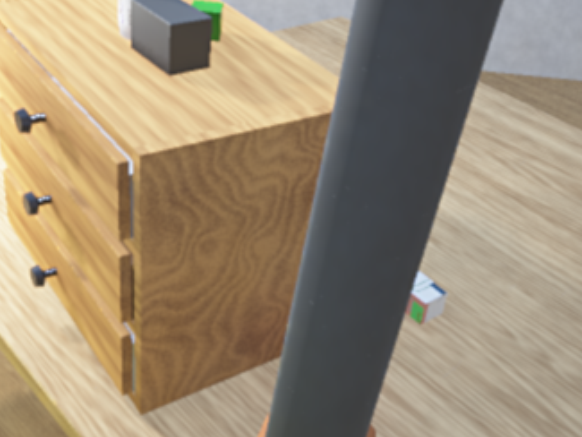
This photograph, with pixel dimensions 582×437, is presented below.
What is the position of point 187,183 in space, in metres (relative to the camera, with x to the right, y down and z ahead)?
(-0.095, -0.032, 0.735)

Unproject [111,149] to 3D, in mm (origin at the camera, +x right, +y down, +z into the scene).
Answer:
(-161, -62, 724)

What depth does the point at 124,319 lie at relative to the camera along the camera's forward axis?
81.0cm

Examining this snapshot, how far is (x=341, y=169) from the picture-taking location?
0.469 m

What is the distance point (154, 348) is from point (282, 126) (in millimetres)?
264

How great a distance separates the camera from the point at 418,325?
1034 mm

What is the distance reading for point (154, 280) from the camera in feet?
2.546

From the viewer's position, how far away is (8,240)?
109.8 cm

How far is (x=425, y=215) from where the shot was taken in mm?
481

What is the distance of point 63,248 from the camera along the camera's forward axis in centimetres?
93.3

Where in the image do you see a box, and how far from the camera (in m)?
(171,33), 0.800 m

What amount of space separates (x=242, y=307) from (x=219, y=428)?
0.132 m

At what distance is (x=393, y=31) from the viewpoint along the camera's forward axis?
41.1 centimetres
